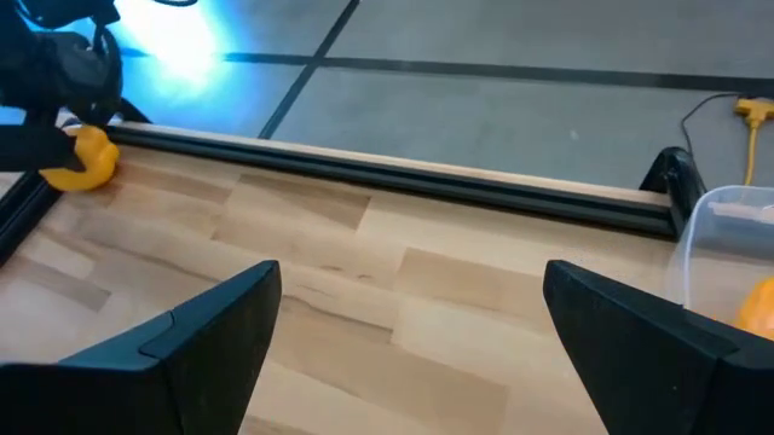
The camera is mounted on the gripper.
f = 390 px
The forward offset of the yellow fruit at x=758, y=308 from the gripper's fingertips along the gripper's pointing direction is 0.104m.
